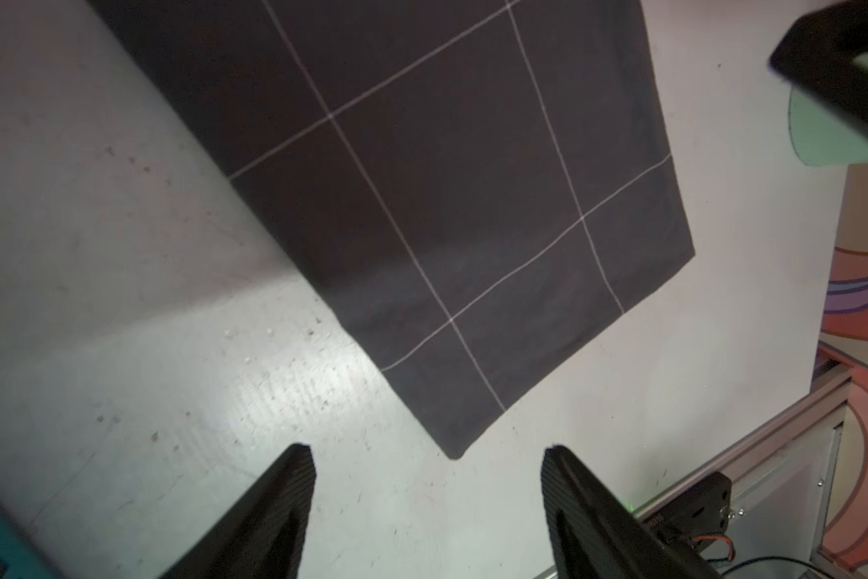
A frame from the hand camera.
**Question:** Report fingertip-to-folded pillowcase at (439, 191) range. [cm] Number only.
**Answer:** 10.7

